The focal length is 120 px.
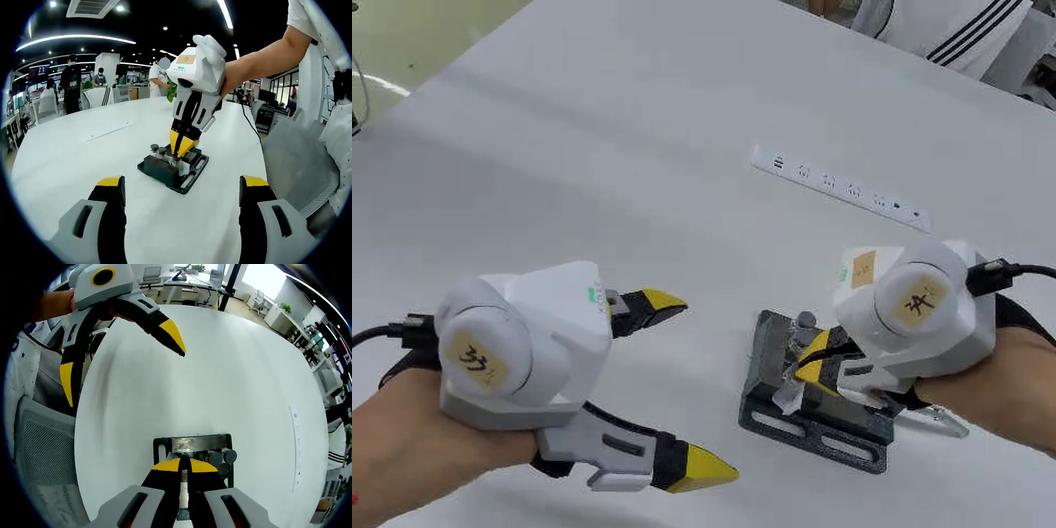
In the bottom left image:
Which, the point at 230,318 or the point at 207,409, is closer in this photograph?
the point at 207,409

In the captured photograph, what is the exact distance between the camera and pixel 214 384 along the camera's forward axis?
0.232 m

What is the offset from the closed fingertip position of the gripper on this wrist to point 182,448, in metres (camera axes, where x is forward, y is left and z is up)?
(0.019, 0.002, 0.002)

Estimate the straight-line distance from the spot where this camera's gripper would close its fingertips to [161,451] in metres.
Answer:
0.066

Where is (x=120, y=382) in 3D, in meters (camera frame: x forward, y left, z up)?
(0.215, 0.126, 0.043)

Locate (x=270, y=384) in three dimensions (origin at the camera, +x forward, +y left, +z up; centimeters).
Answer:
(25.7, -25.6, 5.1)

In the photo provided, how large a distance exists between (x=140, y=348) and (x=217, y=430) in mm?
253

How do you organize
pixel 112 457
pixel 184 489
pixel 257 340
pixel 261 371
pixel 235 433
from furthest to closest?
1. pixel 257 340
2. pixel 261 371
3. pixel 235 433
4. pixel 112 457
5. pixel 184 489

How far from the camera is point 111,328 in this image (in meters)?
0.282

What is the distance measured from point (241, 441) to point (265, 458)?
84 millimetres

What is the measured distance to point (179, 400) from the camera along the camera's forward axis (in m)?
0.212

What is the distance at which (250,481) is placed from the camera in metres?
0.168

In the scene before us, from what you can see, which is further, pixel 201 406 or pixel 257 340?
pixel 257 340

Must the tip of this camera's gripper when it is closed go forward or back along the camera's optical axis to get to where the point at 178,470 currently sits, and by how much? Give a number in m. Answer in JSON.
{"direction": "back", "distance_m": 0.045}

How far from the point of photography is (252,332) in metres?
0.345

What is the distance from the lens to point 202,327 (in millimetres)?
303

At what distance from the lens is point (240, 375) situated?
0.819 feet

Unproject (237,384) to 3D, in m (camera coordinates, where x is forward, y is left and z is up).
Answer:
(0.239, -0.129, 0.041)

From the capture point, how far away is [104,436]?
0.175 metres

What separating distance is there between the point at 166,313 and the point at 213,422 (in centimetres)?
38.4

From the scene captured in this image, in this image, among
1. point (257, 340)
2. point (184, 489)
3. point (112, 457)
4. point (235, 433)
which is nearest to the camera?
point (184, 489)

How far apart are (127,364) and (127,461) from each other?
0.655 ft

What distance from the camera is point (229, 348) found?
28.1cm

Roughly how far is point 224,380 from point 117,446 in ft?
0.824

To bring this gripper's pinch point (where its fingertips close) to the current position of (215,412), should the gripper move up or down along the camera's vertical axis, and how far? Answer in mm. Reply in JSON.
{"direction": "up", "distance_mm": 44}

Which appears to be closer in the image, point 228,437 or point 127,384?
point 228,437

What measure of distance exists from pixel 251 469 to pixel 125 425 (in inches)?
10.29
